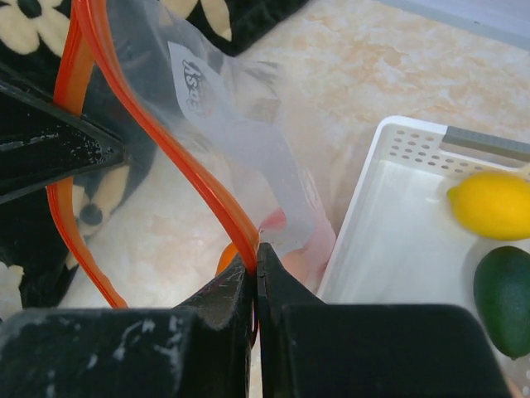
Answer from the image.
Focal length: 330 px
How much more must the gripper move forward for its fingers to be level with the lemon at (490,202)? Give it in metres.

0.119 m.

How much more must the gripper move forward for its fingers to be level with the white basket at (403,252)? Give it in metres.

0.113 m.

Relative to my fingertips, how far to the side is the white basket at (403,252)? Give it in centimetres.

Right by 16.4 cm.

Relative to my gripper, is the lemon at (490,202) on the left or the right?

Right.

